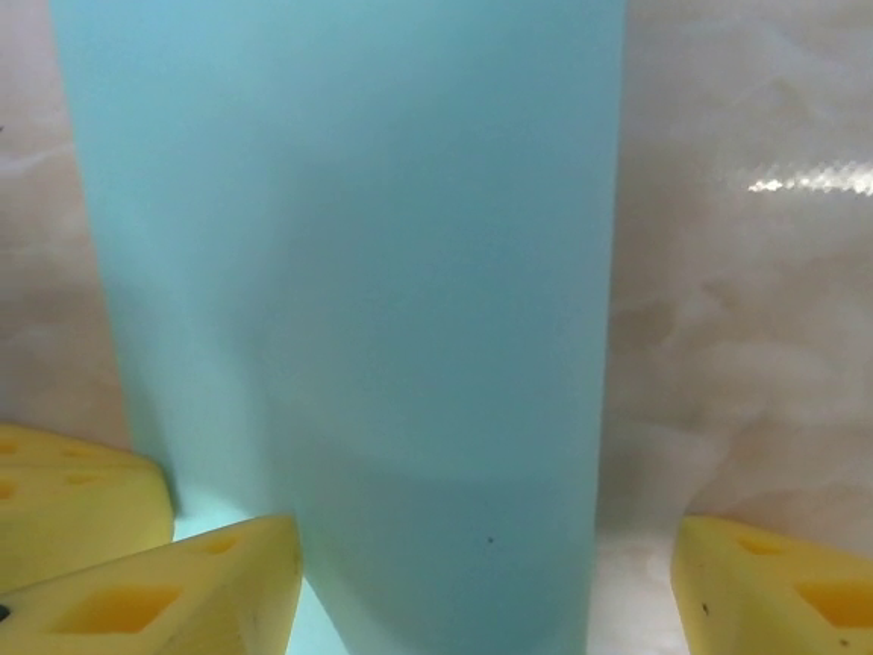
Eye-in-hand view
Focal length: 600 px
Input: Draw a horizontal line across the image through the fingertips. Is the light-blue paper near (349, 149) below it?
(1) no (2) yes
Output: 1
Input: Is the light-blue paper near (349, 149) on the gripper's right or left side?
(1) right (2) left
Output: 2
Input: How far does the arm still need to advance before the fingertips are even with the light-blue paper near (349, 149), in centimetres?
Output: 0.8 cm.
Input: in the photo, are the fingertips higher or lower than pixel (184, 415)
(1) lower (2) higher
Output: 1
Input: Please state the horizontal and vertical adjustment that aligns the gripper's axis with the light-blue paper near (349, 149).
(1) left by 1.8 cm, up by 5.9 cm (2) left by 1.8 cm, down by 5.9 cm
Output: 1
